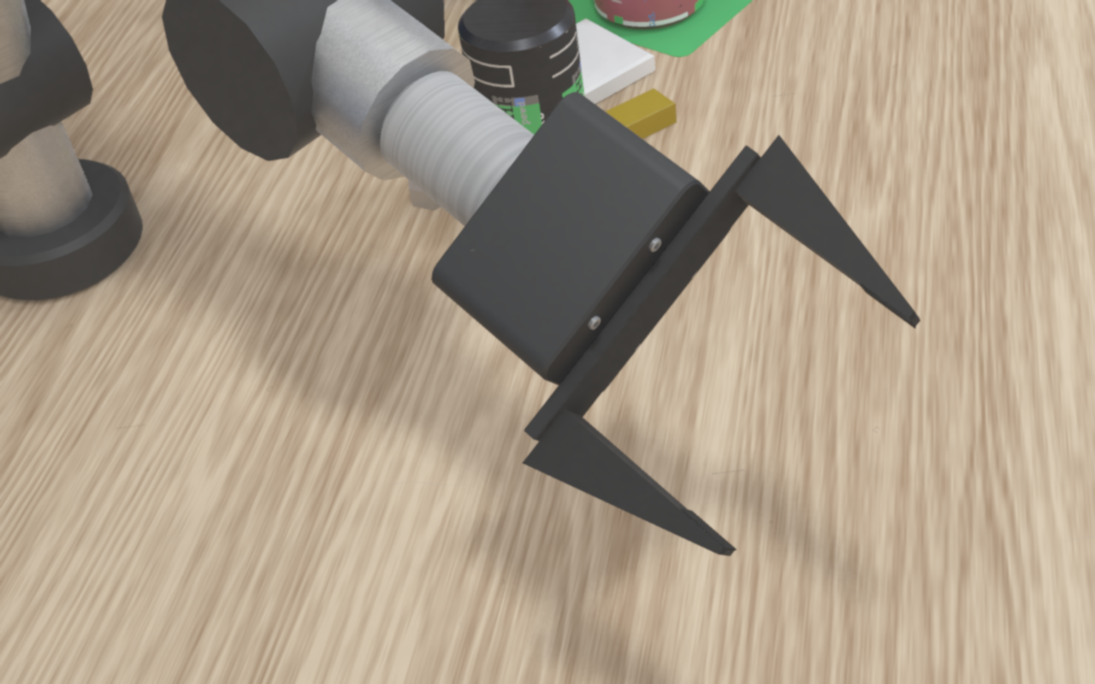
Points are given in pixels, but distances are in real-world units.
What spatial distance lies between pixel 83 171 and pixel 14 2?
157 mm

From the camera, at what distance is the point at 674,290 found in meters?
0.51

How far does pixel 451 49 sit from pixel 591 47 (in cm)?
41.8

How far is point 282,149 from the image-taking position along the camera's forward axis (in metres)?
0.57

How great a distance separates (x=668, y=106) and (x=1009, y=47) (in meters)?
0.23

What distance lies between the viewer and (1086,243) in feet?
2.53

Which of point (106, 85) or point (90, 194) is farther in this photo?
point (106, 85)

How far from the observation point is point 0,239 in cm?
83.4

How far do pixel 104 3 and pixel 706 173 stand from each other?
0.54 m

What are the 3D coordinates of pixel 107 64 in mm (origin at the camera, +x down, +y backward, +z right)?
(-205, -1037, -325)

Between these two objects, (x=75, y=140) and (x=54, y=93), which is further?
(x=75, y=140)

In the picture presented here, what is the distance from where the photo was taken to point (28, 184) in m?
0.81

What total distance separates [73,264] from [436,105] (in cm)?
38.6

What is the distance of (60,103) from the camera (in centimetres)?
79.4

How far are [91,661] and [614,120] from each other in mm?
359

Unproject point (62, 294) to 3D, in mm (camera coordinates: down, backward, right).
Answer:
(-28, -838, -289)

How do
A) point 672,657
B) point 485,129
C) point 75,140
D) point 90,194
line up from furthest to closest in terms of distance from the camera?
point 75,140, point 90,194, point 672,657, point 485,129

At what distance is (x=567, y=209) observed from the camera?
489 mm

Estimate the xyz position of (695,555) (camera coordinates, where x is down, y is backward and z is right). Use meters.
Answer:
(0.099, -0.649, 0.069)

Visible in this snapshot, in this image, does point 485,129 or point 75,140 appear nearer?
point 485,129

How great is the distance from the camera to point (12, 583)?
68.7 cm

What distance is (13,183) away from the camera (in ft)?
2.65

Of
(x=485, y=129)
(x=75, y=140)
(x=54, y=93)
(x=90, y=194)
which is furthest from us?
(x=75, y=140)
